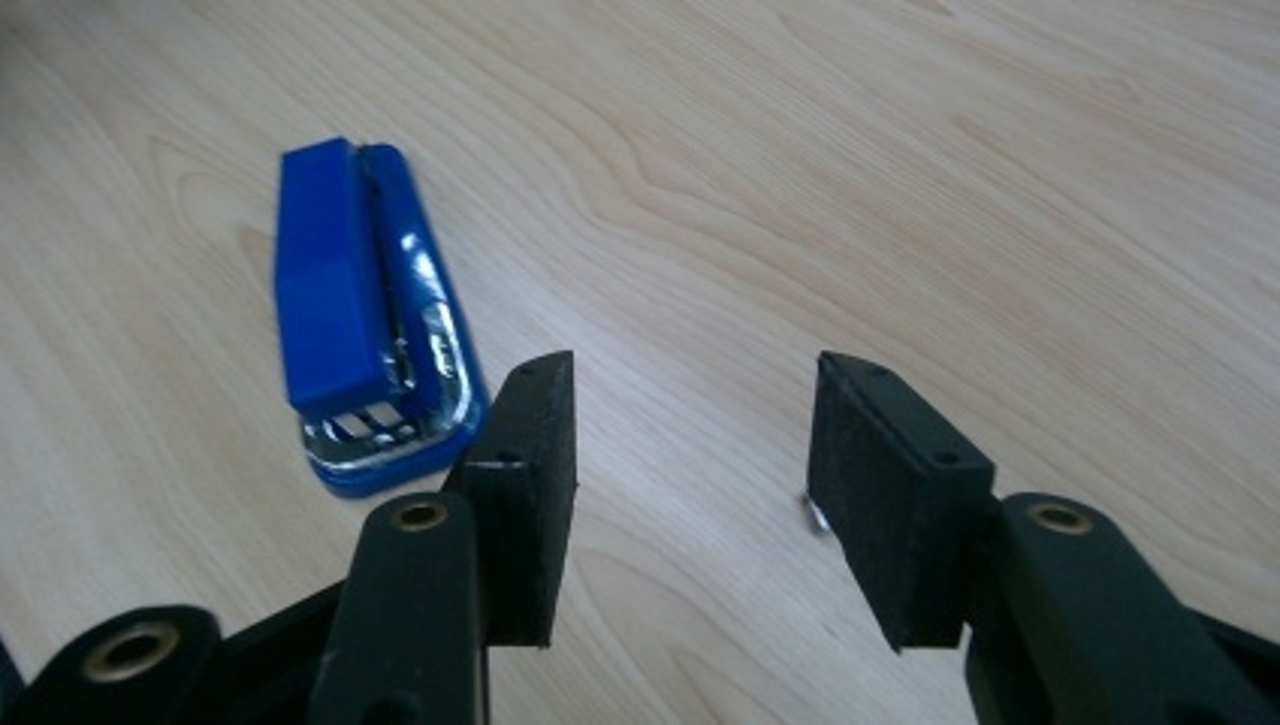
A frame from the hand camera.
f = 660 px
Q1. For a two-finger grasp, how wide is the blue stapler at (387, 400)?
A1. Close to 5.6 cm.

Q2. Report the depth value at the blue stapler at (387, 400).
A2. Its depth is about 18.7 cm.

